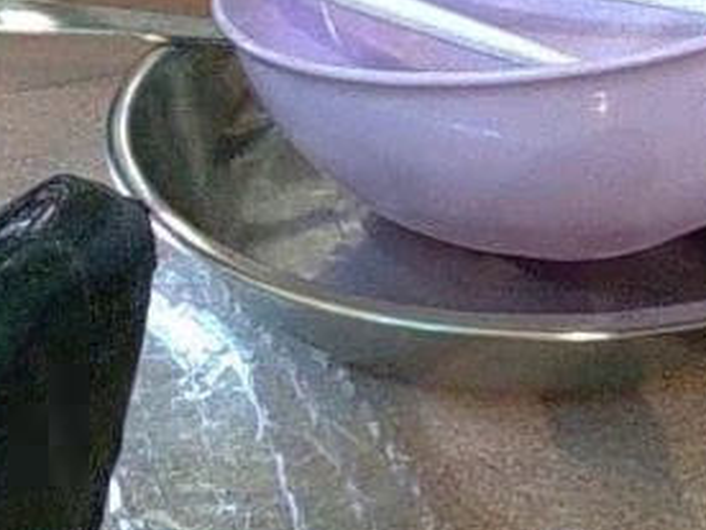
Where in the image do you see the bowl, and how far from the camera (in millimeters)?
[587,29], 241 millimeters

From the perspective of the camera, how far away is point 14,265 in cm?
7.7

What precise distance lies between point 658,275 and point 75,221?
0.515 ft

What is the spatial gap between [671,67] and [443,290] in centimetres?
8.4

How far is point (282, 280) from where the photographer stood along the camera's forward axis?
173mm

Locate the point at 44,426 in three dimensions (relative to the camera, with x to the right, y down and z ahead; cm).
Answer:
(-2.2, 1.1, 7.5)

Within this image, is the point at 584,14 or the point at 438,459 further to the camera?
the point at 584,14

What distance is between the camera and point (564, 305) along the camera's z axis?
0.21 metres

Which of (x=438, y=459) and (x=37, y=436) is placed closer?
(x=37, y=436)

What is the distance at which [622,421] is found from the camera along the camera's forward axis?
0.18m

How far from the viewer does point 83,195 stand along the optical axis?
92 mm

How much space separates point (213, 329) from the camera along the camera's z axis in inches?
8.37

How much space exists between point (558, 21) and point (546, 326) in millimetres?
113

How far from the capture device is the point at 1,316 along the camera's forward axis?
72 millimetres

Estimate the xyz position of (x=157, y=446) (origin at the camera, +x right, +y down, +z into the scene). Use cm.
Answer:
(-3.4, 3.1, 18.7)

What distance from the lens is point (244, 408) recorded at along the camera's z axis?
19.3 cm

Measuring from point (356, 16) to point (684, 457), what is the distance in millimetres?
114

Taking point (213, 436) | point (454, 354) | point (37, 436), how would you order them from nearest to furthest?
point (37, 436), point (454, 354), point (213, 436)
